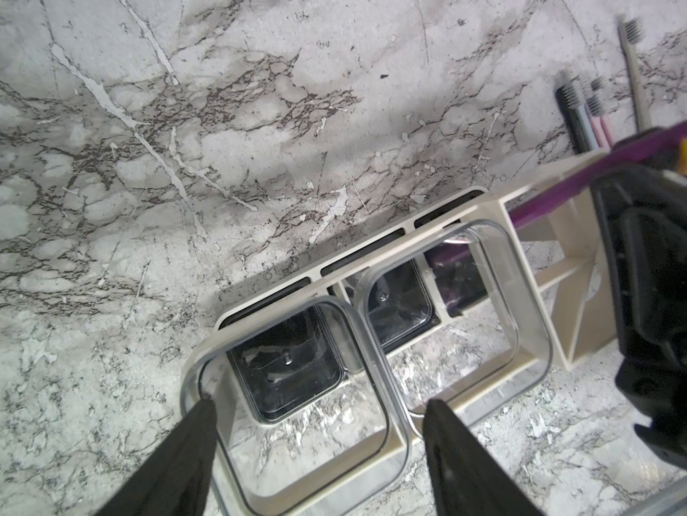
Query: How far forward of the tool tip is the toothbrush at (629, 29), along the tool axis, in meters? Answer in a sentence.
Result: Measured along the approach axis, the fingertips are short of the toothbrush at (629, 29) by 0.276m.
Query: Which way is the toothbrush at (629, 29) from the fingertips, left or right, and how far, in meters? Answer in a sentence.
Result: Measured sideways from the fingers, the position of the toothbrush at (629, 29) is 0.285m to the right.
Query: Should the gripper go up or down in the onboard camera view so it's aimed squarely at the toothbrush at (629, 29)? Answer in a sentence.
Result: To point straight at the toothbrush at (629, 29), the robot's hand shifts in its camera picture up.
